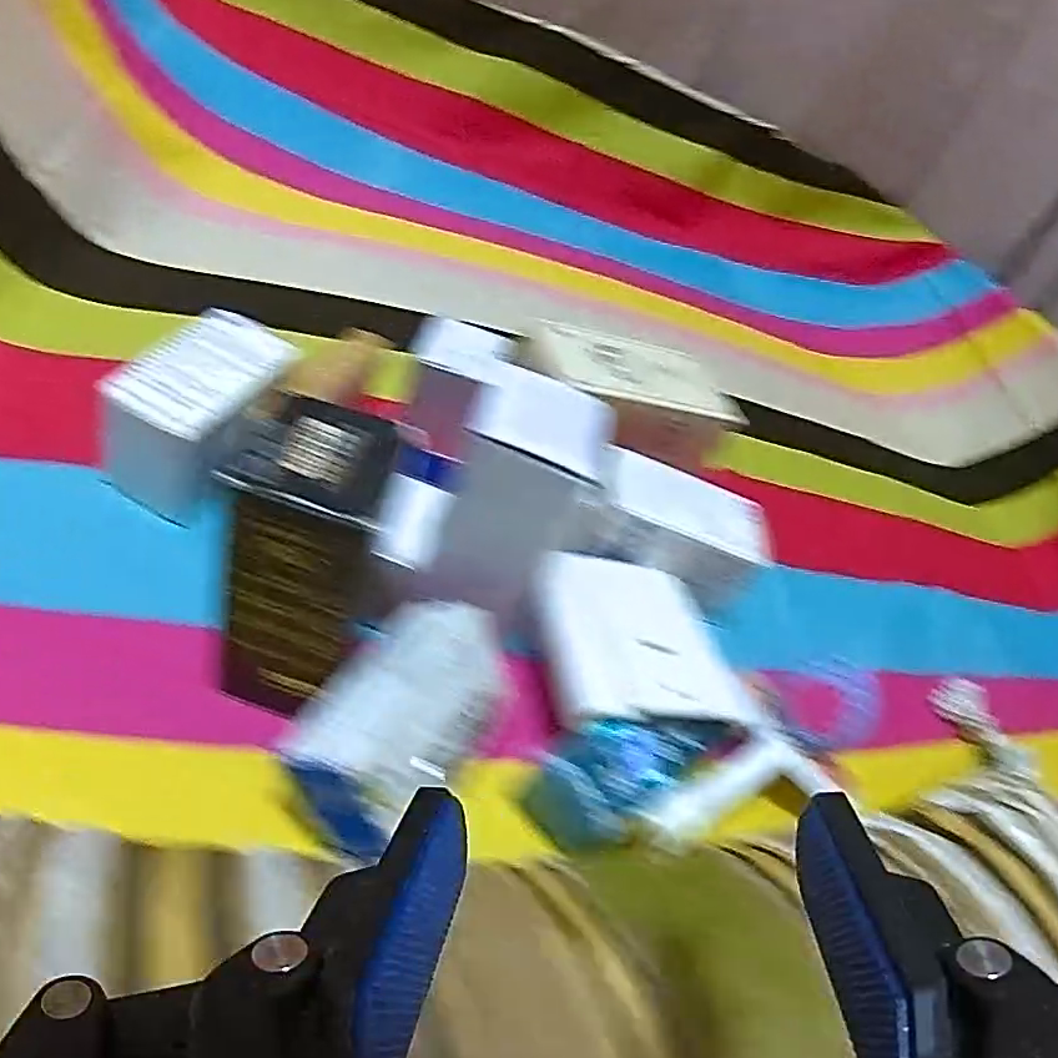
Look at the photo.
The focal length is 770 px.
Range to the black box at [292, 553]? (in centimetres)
Roughly 16.1 cm from the viewpoint.
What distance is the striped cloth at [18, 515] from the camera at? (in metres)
It's 0.191 m away.
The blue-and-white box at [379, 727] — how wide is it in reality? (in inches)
1.5 in or so.
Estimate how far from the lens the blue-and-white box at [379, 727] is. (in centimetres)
18.0 cm.
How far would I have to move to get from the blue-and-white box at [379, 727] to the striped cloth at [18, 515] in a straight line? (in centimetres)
Around 14.9 cm, point to point.
